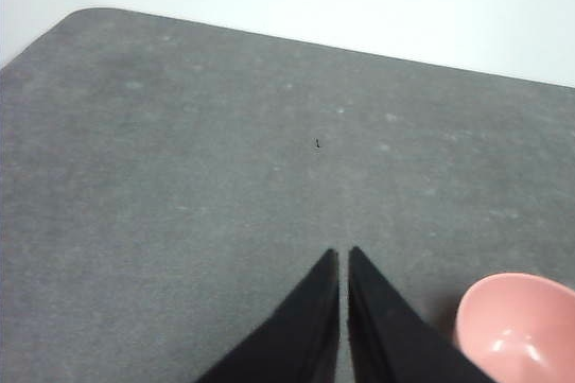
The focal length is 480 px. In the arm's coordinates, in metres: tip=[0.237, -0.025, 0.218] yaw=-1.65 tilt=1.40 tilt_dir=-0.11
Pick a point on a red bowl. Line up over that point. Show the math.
Red bowl: pixel (551, 341)
Spot straight below the gripper: below the picture
Gap right in the picture ~ 0.179 m
Gap up in the picture ~ 0.133 m
Picture right, in the arm's axes = (cos(yaw), sin(yaw)) = (cos(-1.65), sin(-1.65)) = (-0.079, -0.997)
Picture up, in the arm's axes = (-sin(yaw), cos(yaw)) = (0.997, -0.079)
Move = gap right * picture right + gap up * picture up = 0.179 * (-0.079, -0.997) + 0.133 * (0.997, -0.079) = (0.118, -0.189) m
Goal = tip + move = (0.237, -0.025) + (0.118, -0.189) = (0.355, -0.214) m
Length of the move = sqrt(0.118**2 + (-0.189)**2) = 0.223 m
Lined up before the move (within 0.02 m)? 0.223 >= 0.02, so no
